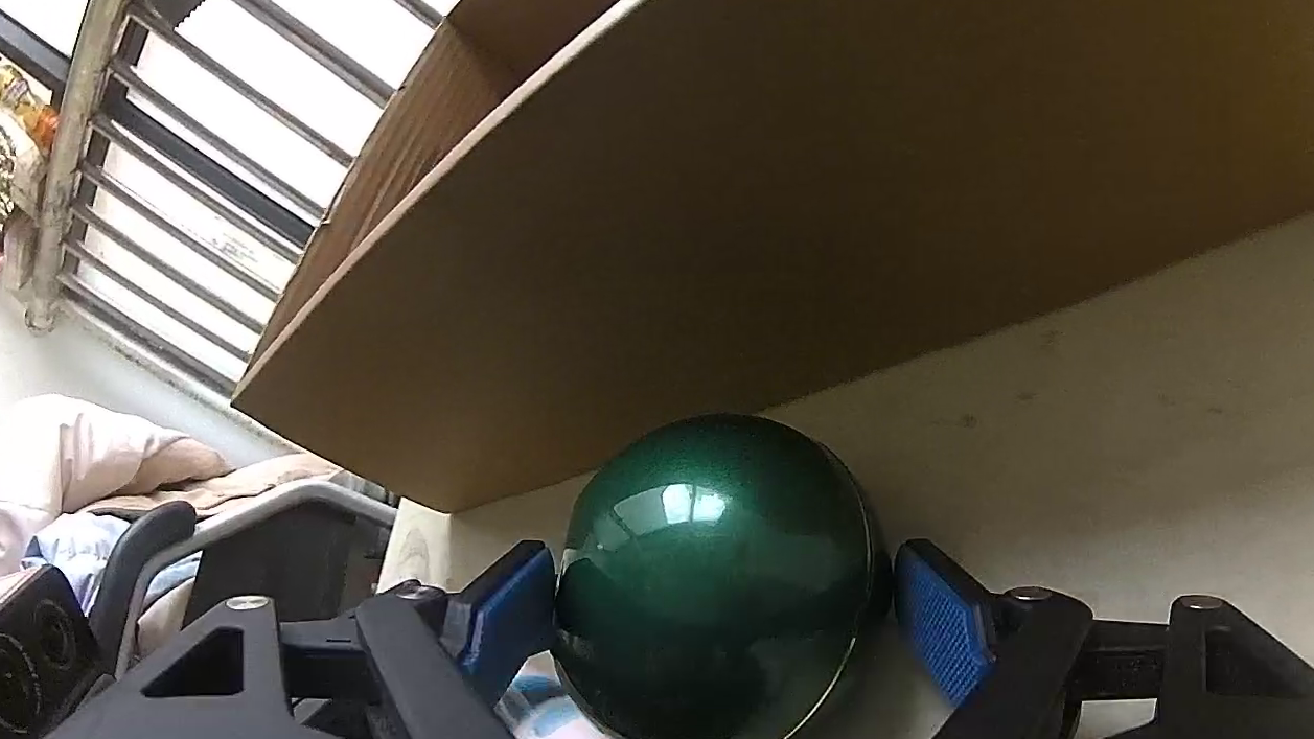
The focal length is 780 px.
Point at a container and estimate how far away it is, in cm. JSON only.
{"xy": [715, 584], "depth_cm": 11.4}
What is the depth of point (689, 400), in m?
0.226
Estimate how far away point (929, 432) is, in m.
0.183
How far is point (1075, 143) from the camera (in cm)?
12.9
